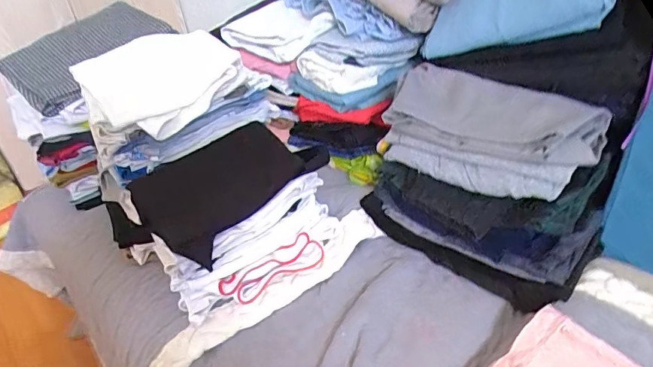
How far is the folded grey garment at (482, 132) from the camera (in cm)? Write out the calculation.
Endpoints: (384, 112), (596, 162)
Actual size ~ 25.7 cm
Size in pixels = sqrt((596 - 384)**2 + (162 - 112)**2) = 218 px
Focal length ~ 450 px
Distance = focal length * actual size / size in pixels = 450 * 25.7 / 218 = 53.1 cm
